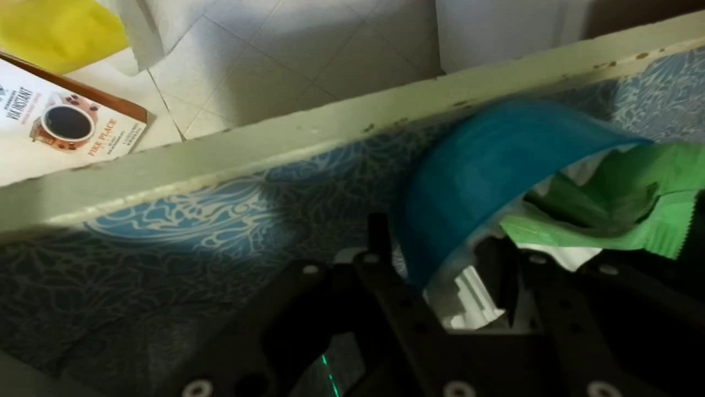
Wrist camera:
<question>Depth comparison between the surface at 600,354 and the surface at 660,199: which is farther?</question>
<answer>surface at 660,199</answer>
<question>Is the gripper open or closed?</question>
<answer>It looks partly open.</answer>
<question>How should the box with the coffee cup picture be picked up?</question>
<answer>Grip it gently by its sides so the cardboard isn't crushed.</answer>
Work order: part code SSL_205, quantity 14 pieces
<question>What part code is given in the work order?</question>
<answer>The part code is SSL_205.</answer>
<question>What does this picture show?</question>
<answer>A dark gripper is near a tilted blue bowl with a green packet at its opening, on a blue patterned surface with a pale ledge and a coffee box beyond it.</answer>
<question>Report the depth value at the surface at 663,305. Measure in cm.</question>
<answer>10.3</answer>
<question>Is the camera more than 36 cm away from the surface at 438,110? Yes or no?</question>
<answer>No</answer>
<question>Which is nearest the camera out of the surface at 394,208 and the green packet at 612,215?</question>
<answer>green packet at 612,215</answer>
